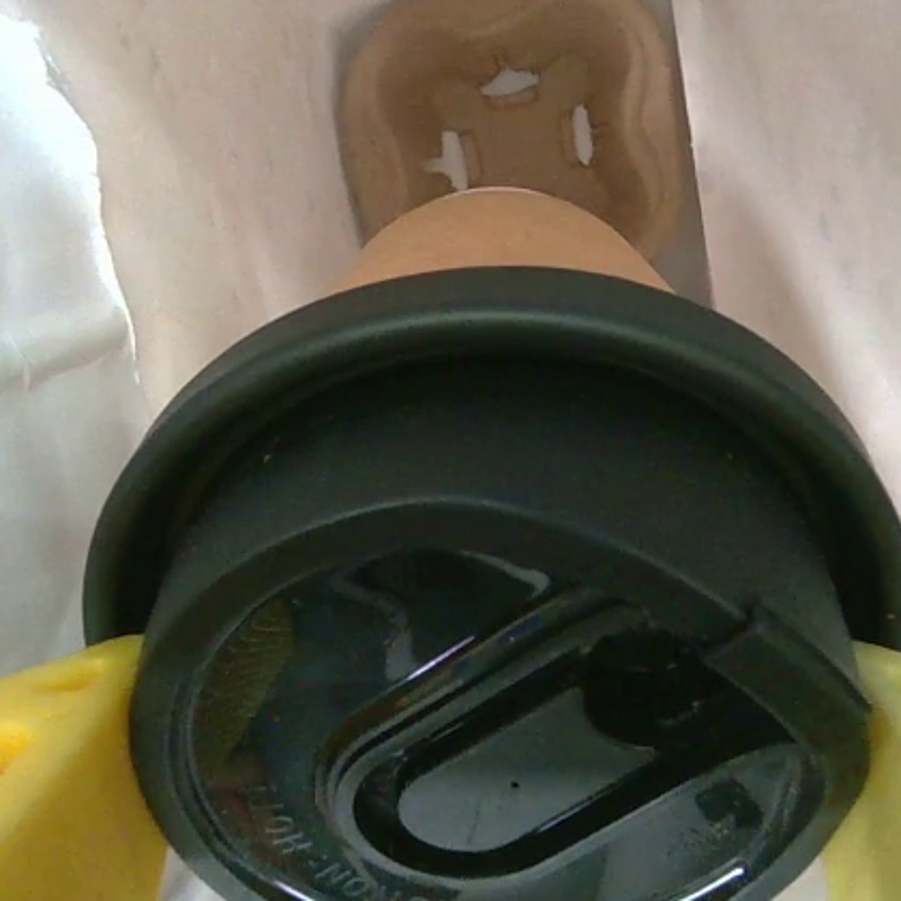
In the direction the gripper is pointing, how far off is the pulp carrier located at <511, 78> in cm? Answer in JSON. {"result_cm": 25.0}
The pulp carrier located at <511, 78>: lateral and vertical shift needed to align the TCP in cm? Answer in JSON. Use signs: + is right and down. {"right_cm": 0.6, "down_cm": -3.5}
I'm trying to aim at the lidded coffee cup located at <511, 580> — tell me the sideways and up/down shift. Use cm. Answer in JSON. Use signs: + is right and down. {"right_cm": 0.1, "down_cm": -2.8}
